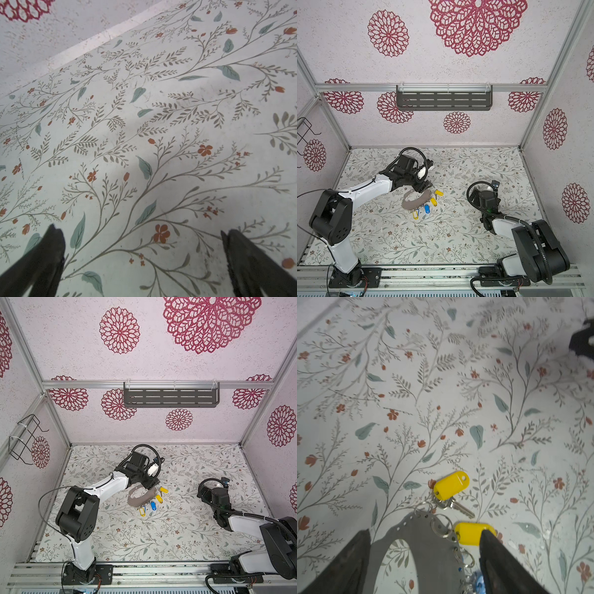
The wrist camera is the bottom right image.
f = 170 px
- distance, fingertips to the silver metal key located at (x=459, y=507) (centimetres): 12.1
